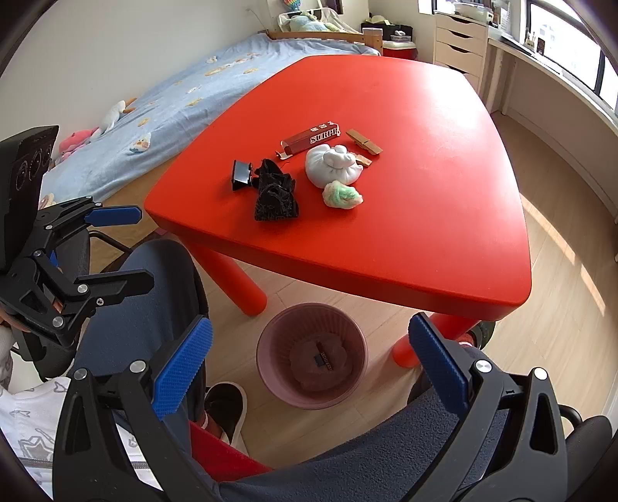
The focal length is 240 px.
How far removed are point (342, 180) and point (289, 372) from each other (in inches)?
19.25

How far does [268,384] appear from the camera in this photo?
380mm

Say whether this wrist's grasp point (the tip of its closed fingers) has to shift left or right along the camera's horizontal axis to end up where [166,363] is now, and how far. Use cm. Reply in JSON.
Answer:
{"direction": "left", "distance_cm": 5.4}

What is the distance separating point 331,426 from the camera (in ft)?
1.615

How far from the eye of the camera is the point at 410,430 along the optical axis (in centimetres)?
13.6

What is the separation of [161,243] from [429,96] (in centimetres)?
54.2

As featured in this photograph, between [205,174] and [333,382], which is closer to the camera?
[205,174]

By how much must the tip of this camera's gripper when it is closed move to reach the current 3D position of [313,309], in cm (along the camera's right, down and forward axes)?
(0.8, 8.2, 35.2)

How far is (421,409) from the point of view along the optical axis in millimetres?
151

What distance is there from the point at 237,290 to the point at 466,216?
505mm

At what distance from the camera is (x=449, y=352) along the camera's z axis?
0.075m

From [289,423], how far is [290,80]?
86.6 centimetres

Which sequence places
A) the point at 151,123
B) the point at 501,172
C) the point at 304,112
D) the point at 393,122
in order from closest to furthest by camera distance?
the point at 501,172, the point at 393,122, the point at 304,112, the point at 151,123

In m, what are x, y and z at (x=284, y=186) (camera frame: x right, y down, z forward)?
(-0.024, -0.063, 0.226)

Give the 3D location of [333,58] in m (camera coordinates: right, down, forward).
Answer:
(0.074, -0.592, 0.552)

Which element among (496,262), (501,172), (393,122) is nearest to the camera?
(496,262)

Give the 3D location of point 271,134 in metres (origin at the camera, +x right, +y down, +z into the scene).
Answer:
(-0.057, -0.175, 0.327)

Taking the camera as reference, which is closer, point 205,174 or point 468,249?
point 468,249

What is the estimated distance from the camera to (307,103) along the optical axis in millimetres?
372

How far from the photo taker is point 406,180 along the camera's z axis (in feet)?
0.790

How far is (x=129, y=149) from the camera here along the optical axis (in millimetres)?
542

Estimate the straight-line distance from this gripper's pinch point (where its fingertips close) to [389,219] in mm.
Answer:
134

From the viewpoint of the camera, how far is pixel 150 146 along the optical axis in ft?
1.823

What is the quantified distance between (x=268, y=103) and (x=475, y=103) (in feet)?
1.423

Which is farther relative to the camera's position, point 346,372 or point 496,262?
point 346,372

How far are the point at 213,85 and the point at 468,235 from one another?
1.049 meters

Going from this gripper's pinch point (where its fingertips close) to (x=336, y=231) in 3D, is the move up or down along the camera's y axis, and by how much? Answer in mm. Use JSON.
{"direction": "up", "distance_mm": 55}
